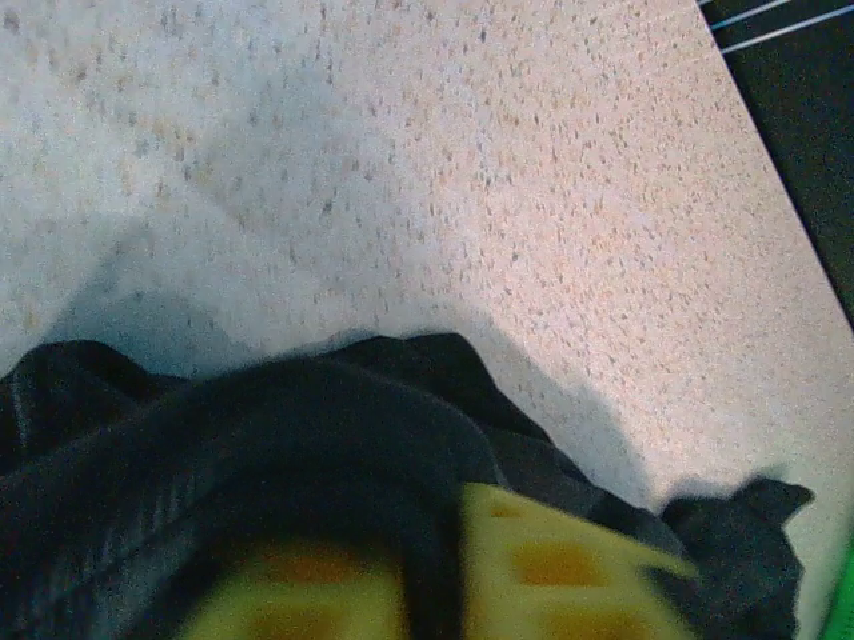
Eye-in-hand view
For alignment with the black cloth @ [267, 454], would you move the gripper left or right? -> left
